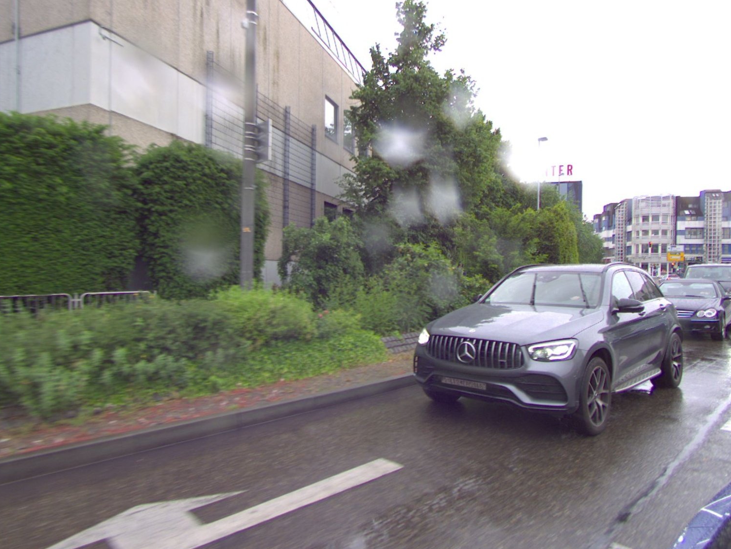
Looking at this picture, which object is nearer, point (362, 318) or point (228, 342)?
point (228, 342)

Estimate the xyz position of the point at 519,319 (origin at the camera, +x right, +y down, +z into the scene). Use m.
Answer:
(1.57, 0.44, 5.07)

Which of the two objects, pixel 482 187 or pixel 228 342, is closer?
pixel 228 342

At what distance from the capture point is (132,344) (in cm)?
490

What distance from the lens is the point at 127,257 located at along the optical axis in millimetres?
10570

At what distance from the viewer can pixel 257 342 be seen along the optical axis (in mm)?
6269

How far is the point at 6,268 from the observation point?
7.53 metres

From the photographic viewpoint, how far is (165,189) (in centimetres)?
939

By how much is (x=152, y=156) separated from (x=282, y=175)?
8.32 meters

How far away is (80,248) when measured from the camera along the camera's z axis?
8.37 metres

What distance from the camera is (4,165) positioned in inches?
290

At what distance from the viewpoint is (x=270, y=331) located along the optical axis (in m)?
6.40

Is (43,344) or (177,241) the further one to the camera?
(177,241)

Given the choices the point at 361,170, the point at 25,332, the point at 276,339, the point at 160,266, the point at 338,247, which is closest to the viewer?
the point at 25,332

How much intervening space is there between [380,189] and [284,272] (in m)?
4.67

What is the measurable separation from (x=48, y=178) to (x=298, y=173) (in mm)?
11569

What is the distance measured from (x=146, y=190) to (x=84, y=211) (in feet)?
4.02

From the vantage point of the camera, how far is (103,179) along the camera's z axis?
855 centimetres

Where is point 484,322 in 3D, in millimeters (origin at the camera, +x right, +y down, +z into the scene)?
(1191, 460, 4957)

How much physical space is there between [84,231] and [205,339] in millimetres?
4496

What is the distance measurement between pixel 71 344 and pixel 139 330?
71 cm

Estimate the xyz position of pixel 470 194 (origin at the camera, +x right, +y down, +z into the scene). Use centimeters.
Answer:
(607, -447, 2873)

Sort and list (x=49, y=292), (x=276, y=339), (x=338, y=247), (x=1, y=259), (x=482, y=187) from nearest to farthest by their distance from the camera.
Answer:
(x=276, y=339) → (x=1, y=259) → (x=49, y=292) → (x=338, y=247) → (x=482, y=187)
